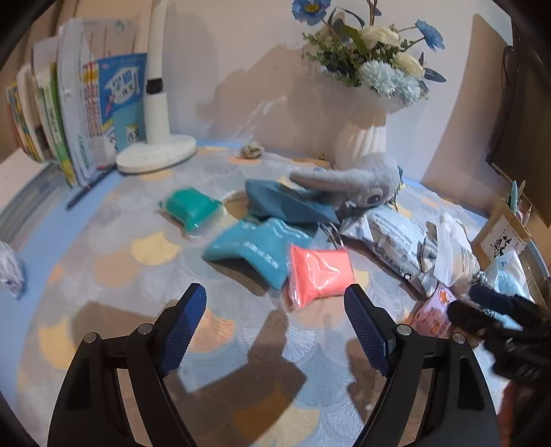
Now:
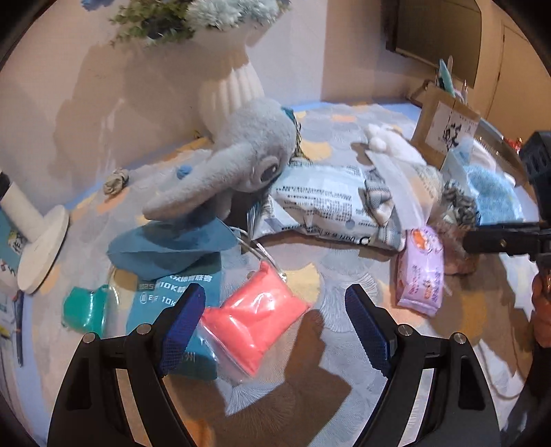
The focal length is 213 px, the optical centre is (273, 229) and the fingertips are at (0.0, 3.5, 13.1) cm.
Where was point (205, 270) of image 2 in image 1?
[305, 231]
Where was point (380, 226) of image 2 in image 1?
[421, 271]
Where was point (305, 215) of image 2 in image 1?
[380, 237]
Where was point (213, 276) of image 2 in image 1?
[308, 238]
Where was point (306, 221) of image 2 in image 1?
[379, 242]
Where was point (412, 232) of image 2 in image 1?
[440, 289]
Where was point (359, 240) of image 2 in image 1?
[404, 274]
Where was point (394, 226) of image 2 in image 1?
[430, 277]
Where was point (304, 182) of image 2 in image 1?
[389, 217]
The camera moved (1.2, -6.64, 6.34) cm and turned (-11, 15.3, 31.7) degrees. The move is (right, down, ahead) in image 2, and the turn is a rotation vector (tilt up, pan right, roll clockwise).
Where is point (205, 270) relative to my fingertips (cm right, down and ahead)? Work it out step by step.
Match in image 1: (305, 231)
Lens distortion: small
Without the rotation = (305, 231) rotated by (11, -15.3, -31.7) degrees = (235, 190)
Parallax in y = 190 - 270 = -80 px
Pixels from centre = 190 - 229 = -39 px
Depth = (focal length * move down - pixels from centre * move ahead) / parallax = (213 * (-6.64) - (-39) * 6.34) / (-80) = (-1414.32 - (-247.26)) / (-80) = -1167.06 / (-80) = 14.6 cm
Right of the camera: about -4.9 cm
Down from the camera: about 3.0 cm
Offset = (right, down, depth) - fingertips = (-4.9, 3.0, 14.6) - (0.0, 3.5, 13.1) = (-4.9, -0.5, 1.5) cm
Is that point where the fingertips would close? no
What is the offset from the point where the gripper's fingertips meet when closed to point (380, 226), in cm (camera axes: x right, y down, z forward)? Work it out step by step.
Match in image 1: (421, 271)
Lens distortion: too large to triangulate
Depth by eye: about 15.6 cm
Right of the camera: about 8.6 cm
Down from the camera: about -0.3 cm
Offset = (right, down, depth) - fingertips = (8.6, -0.3, 15.6) - (0.0, 3.5, 13.1) = (8.6, -3.8, 2.5) cm
Is that point where the fingertips would close? no
